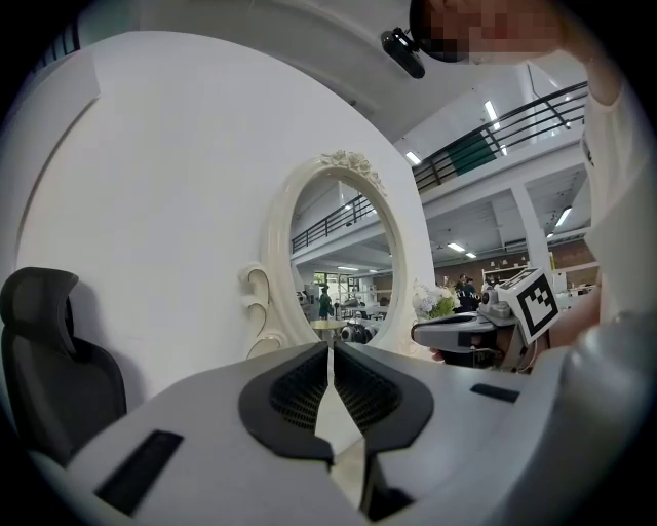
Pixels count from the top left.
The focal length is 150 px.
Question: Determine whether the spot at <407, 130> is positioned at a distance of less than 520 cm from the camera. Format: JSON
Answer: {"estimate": true}

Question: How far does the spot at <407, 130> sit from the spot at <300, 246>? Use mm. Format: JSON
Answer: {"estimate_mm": 4932}

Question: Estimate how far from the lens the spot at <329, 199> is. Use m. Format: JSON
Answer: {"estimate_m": 0.464}

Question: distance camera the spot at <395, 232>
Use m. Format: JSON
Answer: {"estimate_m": 0.594}

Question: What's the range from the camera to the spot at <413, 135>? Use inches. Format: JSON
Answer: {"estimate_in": 124.2}

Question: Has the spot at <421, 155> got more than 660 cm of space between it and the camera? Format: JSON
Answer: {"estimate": false}

